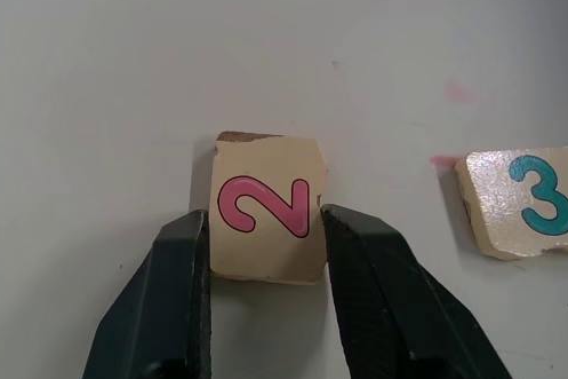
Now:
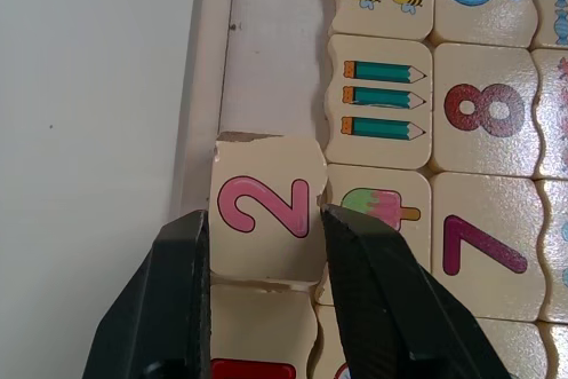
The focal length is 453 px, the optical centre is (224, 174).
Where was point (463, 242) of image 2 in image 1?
out of view
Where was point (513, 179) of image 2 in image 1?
out of view
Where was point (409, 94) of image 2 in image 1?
out of view
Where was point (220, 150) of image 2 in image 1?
moved
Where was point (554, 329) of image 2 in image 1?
out of view
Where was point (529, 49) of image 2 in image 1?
out of view
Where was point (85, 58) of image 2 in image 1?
out of view
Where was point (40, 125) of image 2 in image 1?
out of view
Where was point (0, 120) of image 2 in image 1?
out of view
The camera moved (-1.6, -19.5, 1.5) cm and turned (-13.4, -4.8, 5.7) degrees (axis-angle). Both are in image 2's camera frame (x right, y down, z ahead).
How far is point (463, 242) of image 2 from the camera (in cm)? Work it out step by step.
In image 1: out of view, so can't triangulate
Estimated depth ≈ 11.2 cm
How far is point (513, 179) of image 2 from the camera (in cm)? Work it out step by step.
In image 1: out of view, so can't triangulate
Estimated depth ≈ 11.5 cm
